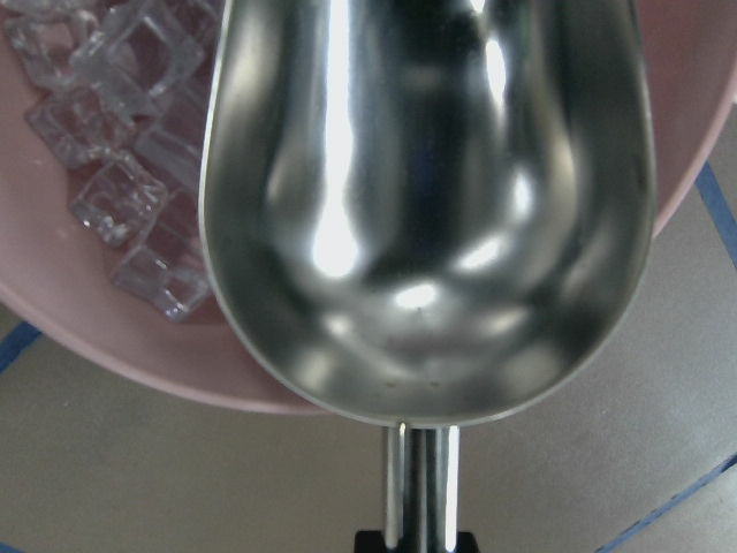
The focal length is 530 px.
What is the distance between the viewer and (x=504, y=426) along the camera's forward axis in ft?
1.037

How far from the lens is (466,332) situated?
11.2cm

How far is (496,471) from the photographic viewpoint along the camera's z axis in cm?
33.3

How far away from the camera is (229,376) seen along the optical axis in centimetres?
16.5

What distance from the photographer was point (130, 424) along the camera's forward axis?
26.0 cm

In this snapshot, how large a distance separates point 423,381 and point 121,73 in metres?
0.120

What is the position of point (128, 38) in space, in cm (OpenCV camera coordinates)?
(-6.7, -6.6, 14.8)

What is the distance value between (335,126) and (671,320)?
27.1 centimetres

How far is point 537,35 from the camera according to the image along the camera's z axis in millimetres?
110

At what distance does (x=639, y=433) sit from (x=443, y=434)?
297 mm

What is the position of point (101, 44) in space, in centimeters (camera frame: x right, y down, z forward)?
(-7.4, -6.4, 14.7)

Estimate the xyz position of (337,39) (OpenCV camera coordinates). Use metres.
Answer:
(-0.007, -0.048, 0.109)

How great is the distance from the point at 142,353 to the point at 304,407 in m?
0.050

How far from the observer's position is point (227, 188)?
0.115 m

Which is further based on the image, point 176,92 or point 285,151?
point 176,92

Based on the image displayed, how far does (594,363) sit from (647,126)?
22.3 centimetres

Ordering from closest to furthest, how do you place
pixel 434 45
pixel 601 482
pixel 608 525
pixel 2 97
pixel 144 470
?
pixel 434 45, pixel 2 97, pixel 144 470, pixel 601 482, pixel 608 525

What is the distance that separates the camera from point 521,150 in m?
0.111

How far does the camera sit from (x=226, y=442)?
27.8 cm

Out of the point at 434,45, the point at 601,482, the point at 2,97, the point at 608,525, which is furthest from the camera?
the point at 608,525

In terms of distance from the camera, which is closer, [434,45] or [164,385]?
[434,45]

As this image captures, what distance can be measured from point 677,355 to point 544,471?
0.109 metres
